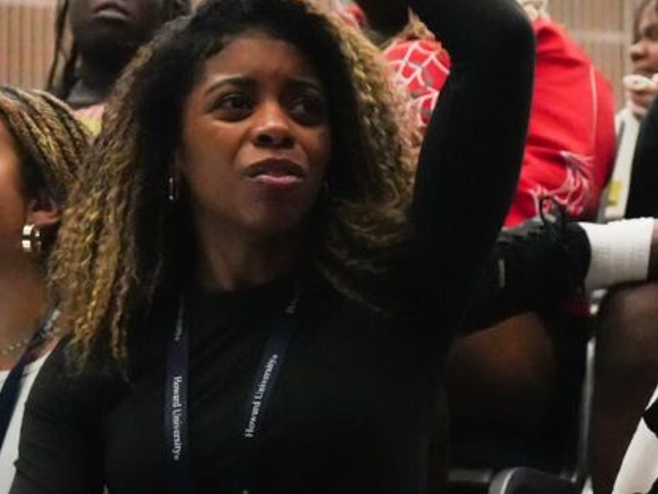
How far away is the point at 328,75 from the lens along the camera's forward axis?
221cm

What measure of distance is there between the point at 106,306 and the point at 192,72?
0.29 metres

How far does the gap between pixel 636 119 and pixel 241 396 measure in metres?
2.64

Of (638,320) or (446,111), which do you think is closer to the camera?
(446,111)

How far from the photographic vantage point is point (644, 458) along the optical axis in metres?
1.94

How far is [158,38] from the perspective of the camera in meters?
2.29

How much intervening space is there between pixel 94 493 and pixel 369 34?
1.27 m

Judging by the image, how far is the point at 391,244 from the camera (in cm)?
211

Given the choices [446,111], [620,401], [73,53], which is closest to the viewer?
[446,111]

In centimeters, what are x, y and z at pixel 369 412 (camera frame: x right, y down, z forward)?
(4, 17, 200)

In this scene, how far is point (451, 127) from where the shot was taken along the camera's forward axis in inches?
80.6

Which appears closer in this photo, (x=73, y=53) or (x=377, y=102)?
(x=377, y=102)

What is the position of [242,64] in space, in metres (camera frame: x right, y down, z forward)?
(-0.10, -0.20, 2.17)

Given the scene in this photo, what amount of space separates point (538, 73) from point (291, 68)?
2.86ft

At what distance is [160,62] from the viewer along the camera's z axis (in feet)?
7.44

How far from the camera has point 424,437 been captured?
2074 mm

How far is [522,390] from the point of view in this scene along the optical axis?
272 cm

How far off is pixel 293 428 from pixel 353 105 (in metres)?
0.41

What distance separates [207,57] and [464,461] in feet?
2.66

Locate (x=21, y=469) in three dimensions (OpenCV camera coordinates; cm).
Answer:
(-32, 23, 207)

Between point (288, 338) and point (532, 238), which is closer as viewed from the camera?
point (288, 338)

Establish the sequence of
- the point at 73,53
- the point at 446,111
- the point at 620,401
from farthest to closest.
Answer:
the point at 73,53 > the point at 620,401 > the point at 446,111

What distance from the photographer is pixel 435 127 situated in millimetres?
2060
